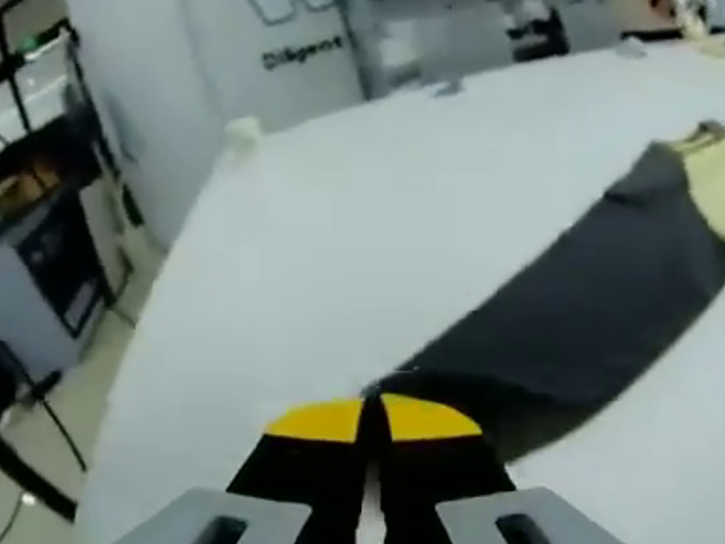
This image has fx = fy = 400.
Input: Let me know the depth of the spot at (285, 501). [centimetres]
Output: From the lens, the spot at (285, 501) is about 6.8 cm away.
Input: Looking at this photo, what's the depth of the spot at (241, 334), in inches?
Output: The spot at (241, 334) sits 13.9 in from the camera.
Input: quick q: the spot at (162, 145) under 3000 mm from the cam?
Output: Yes
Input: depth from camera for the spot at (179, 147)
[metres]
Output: Relative to the camera, the spot at (179, 147) sits at a depth of 2.164 m.
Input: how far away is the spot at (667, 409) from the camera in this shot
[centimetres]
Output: Measured from the camera, the spot at (667, 409) is 16.7 cm away.
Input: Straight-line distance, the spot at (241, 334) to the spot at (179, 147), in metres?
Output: The actual distance between the spot at (241, 334) and the spot at (179, 147) is close to 2.214 m.
